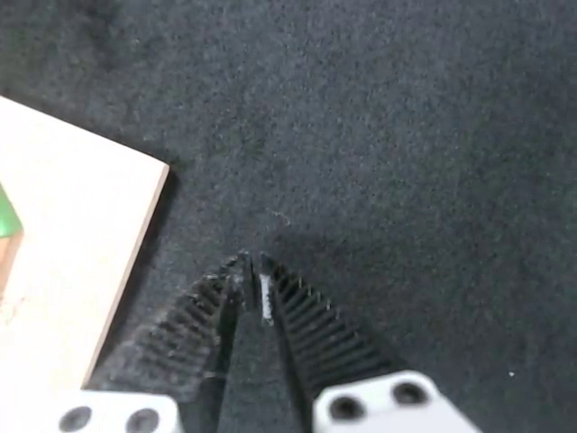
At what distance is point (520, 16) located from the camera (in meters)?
0.138

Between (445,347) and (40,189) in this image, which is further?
(445,347)

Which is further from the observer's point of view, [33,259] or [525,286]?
[525,286]

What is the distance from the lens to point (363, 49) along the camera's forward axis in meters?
0.134

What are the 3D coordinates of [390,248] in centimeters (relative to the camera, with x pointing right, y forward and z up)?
(3.7, 14.1, -1.3)

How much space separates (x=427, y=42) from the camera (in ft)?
0.445

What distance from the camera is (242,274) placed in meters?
0.123

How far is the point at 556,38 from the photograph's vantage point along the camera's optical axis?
140mm

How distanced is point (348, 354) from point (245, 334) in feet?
0.183

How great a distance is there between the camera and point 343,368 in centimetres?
8.8

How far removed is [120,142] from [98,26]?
3.5cm

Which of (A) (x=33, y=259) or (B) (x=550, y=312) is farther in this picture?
(B) (x=550, y=312)

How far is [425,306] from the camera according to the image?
0.144 meters

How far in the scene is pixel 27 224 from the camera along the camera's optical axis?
0.413ft

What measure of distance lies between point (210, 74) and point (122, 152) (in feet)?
0.121

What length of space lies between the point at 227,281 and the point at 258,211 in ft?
0.095

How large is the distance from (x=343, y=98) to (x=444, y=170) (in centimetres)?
4.3

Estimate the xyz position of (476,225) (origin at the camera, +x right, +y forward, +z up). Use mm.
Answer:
(67, 143, -5)

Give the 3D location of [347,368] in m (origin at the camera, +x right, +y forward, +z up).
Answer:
(0.014, 0.087, -0.034)

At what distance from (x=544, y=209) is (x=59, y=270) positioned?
0.164m

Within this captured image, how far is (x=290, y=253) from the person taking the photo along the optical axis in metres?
0.138
